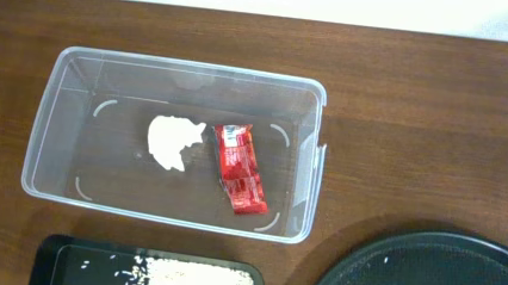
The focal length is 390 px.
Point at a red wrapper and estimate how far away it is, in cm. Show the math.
Position in the image: (239, 169)
Opposite edges: (230, 125), (248, 214)
Apparent size = sqrt((248 - 230)^2 + (214 - 125)^2) = 91 px
Real size ≈ 11.7 cm
Distance = focal length * real size / apparent size = 390 * 11.7 / 91 = 50.1 cm
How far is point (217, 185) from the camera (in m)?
0.509
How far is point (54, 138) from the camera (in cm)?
47.4
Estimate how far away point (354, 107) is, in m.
0.530
